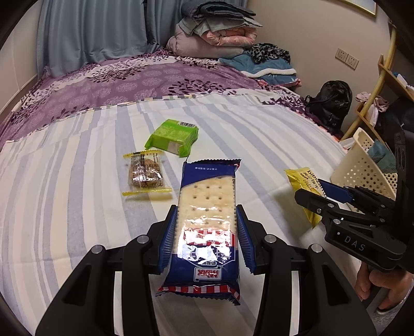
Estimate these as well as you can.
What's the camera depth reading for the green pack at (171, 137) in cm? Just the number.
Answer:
22.7
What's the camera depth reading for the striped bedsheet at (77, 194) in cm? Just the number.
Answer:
16.4
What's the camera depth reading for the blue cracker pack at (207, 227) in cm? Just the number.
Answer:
10.3
